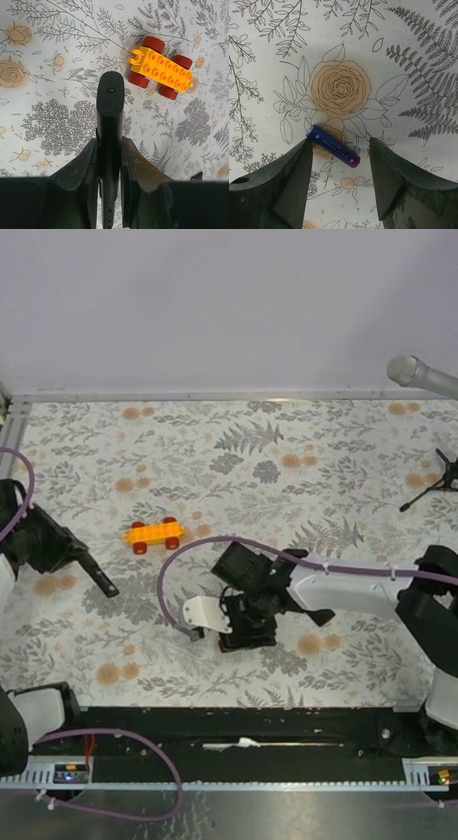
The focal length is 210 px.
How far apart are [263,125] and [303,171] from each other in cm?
4.9

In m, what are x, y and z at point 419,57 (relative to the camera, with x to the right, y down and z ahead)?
(0.047, -0.035, 0.128)

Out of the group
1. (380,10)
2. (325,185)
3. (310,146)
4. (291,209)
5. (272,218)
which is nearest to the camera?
(272,218)

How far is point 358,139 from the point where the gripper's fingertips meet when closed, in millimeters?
14

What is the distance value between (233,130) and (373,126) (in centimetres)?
9.9

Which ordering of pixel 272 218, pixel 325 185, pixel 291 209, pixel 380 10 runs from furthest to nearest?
pixel 325 185
pixel 380 10
pixel 291 209
pixel 272 218

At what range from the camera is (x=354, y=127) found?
0.482 ft

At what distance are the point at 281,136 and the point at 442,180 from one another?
10.9 centimetres

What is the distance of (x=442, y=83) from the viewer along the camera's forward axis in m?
0.135

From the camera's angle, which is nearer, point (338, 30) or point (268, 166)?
point (268, 166)

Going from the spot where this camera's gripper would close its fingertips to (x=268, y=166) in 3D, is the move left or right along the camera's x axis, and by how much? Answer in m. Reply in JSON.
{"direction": "left", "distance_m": 0.032}

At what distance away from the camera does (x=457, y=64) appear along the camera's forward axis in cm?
13.1

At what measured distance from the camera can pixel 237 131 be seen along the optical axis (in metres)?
0.144

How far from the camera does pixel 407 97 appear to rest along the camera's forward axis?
0.455ft

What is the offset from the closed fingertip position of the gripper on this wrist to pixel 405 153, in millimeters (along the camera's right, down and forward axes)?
(49, 10, 9)

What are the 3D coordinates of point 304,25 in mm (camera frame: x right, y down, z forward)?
(-22, -51, 117)

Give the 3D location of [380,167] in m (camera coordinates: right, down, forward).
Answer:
(0.019, 0.027, 0.105)

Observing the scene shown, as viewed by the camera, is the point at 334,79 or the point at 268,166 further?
the point at 334,79

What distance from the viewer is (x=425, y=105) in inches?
5.58

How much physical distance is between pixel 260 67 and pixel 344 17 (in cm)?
5.8

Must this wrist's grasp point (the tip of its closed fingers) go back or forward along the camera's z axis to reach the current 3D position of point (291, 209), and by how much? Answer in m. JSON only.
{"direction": "back", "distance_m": 0.060}

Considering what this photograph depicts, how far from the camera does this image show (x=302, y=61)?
126 millimetres

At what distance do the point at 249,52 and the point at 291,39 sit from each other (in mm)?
26

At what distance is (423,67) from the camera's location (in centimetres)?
13.1

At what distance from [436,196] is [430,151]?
0.124 metres

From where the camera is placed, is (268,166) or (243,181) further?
(268,166)

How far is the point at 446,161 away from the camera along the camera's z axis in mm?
163
